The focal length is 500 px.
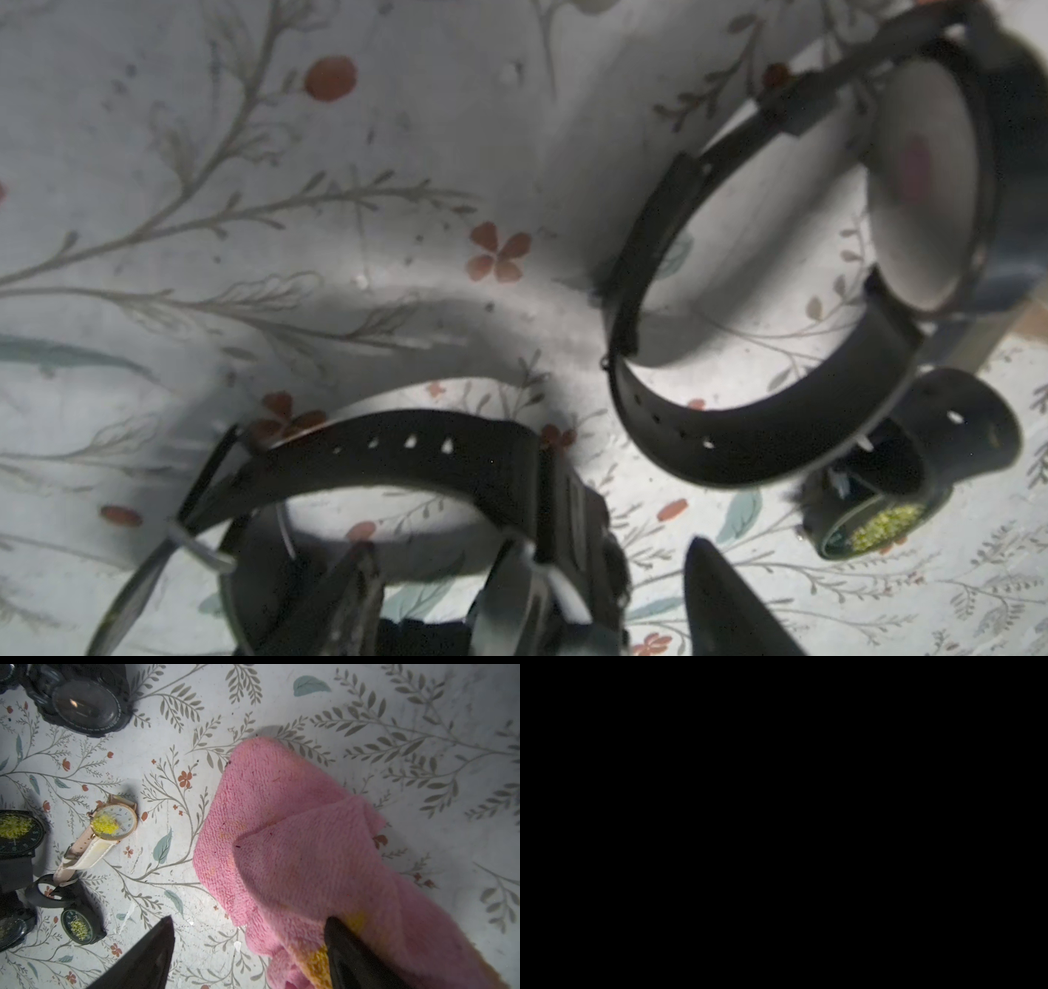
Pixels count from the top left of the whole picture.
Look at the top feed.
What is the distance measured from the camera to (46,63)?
6.6cm

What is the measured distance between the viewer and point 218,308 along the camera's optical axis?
8.9 centimetres

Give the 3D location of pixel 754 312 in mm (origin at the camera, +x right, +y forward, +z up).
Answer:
(52, 112, 4)

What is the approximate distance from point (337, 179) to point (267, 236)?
1.6cm

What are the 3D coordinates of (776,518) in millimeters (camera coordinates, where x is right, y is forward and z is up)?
(77, 156, -53)

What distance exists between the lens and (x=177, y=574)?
0.400ft

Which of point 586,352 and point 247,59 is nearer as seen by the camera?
point 247,59

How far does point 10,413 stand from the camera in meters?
0.09

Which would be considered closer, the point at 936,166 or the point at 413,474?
the point at 936,166

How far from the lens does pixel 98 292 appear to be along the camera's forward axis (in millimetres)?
84

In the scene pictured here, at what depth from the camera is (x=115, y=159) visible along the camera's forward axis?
74 millimetres

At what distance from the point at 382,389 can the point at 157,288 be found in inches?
1.69

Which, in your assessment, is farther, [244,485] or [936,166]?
[244,485]

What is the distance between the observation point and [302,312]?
0.09 metres

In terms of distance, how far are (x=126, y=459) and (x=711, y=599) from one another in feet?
0.37

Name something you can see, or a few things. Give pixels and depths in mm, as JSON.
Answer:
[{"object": "chunky black watch", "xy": [553, 529], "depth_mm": 89}]

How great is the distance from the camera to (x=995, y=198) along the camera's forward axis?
59 mm

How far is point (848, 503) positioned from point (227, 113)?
161 mm
